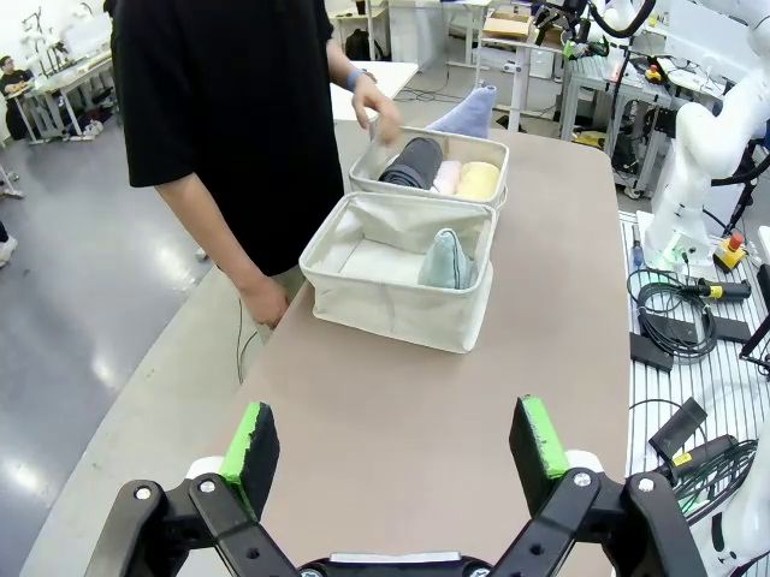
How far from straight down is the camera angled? 43°
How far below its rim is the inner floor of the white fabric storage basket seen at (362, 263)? 12.4 cm
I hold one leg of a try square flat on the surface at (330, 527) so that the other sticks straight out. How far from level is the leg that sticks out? 90°
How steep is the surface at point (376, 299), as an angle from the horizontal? 86°
